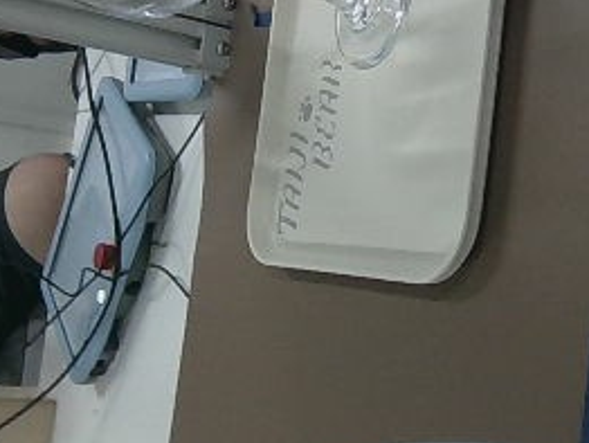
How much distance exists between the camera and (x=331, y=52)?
2.004ft

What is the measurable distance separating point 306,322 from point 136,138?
55.6 centimetres

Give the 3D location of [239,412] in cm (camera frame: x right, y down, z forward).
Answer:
(-3.4, 11.9, 65.8)

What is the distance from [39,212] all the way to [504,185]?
1.027m

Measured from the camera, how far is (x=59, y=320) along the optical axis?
4.081 ft

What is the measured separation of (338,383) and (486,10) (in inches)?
8.49

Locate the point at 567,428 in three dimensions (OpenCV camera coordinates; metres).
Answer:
(0.109, 0.083, 0.411)

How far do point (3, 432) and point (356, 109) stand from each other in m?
0.862

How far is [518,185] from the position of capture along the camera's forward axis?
455 mm

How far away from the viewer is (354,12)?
0.576 metres

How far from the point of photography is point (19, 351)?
1.543 meters

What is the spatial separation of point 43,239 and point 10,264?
116 millimetres

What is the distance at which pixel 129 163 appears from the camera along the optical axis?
3.689 ft

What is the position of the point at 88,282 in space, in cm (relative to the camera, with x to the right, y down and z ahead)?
(-21.7, 6.4, 113.0)

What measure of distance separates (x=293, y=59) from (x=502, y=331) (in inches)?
10.31

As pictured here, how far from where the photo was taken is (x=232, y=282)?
69.1 cm

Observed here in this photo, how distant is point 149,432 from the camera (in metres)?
1.041

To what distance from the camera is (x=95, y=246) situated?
110.6 centimetres
